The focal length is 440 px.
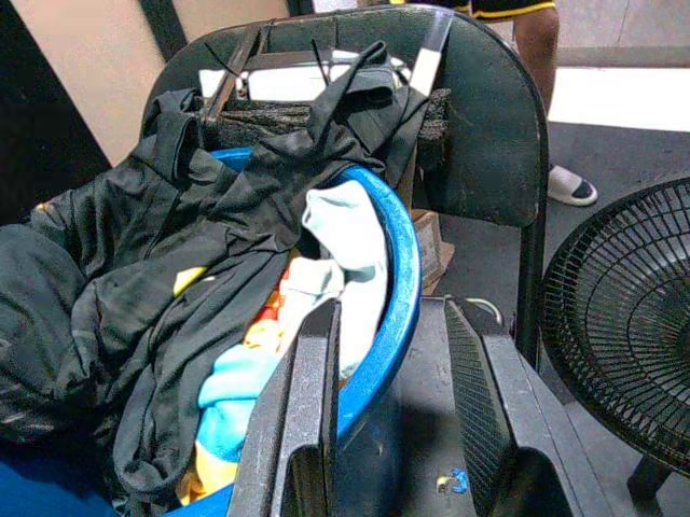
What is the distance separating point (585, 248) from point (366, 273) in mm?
262

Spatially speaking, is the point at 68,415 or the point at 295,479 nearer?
the point at 295,479

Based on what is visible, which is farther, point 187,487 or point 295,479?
point 187,487

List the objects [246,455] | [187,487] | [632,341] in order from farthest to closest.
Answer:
[632,341] → [187,487] → [246,455]

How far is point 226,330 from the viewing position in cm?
27.5

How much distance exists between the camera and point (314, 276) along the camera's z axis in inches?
11.36

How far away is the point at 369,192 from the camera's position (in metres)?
0.29

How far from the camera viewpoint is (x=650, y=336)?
403mm

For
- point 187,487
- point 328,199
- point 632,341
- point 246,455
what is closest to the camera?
point 246,455

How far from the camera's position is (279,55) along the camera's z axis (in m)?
0.38

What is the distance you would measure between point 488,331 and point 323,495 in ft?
0.14

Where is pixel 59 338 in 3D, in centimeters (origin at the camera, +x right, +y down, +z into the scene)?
(-18.2, 5.6, 27.9)

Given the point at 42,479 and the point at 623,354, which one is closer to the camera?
the point at 42,479

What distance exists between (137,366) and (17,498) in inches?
3.62

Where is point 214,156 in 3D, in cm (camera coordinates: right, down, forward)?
(-10.6, -7.8, 35.9)

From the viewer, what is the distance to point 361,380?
0.19m

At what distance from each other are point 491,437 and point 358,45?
1.220 feet

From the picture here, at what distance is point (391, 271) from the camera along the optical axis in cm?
26.3

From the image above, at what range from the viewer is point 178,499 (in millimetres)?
235

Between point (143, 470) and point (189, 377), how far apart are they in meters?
0.06

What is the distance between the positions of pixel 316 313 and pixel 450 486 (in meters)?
0.37

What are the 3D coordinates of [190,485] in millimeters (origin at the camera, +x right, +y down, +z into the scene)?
(-83, 127, 237)

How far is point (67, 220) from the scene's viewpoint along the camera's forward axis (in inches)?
12.71
